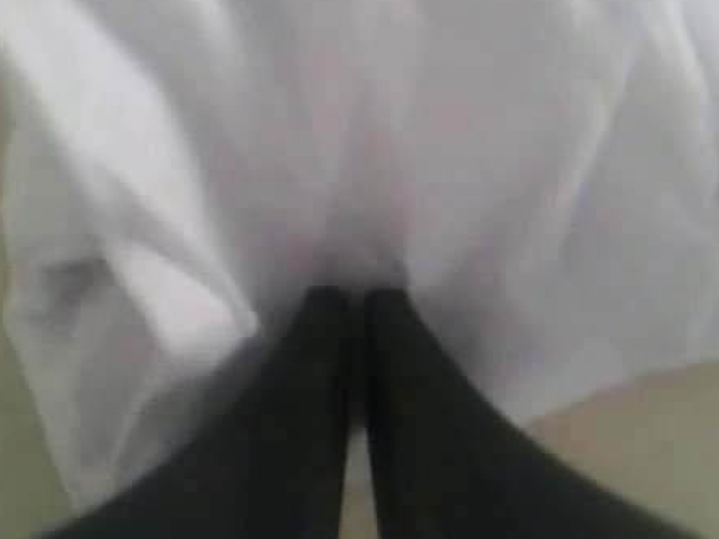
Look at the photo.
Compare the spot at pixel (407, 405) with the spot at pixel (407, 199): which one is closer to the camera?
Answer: the spot at pixel (407, 405)
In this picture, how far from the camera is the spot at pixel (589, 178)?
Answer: around 132 mm
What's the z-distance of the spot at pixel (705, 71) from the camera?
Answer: around 132 mm
